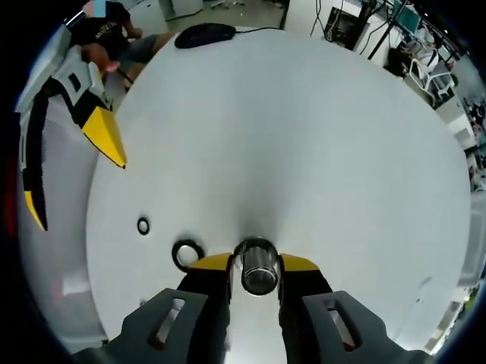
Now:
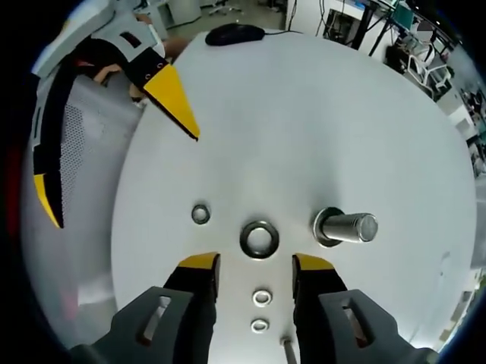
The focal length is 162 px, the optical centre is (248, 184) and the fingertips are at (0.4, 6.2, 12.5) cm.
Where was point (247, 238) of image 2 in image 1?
[176, 254]
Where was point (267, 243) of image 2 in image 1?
[194, 259]
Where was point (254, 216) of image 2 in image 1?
[184, 233]
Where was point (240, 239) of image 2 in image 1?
[172, 252]
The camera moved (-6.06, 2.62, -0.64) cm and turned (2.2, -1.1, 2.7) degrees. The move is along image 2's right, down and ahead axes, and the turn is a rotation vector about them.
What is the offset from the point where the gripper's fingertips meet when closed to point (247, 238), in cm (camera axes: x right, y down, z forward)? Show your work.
Match in image 1: (176, 254)
Lens distortion: too large to triangulate
Depth by eye ≈ 14.0 cm
Right of the camera ≈ -0.1 cm
Down from the camera ≈ 4.9 cm
From the fingertips = (right, down, depth) − fingertips = (-0.1, 4.9, 14.0) − (0.4, 6.2, 12.5) = (-0.5, -1.3, 1.5) cm
Would the fingertips close on that exact spot? maybe
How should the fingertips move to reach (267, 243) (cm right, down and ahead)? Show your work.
Match in image 1: (194, 259)
Lens distortion: too large to triangulate
Depth by eye ≈ 13.8 cm
Right of the camera ≈ 1.7 cm
Down from the camera ≈ 5.3 cm
From the fingertips = (right, down, depth) − fingertips = (1.7, 5.3, 13.8) − (0.4, 6.2, 12.5) = (1.3, -0.9, 1.3) cm
Would the fingertips close on that exact spot? maybe
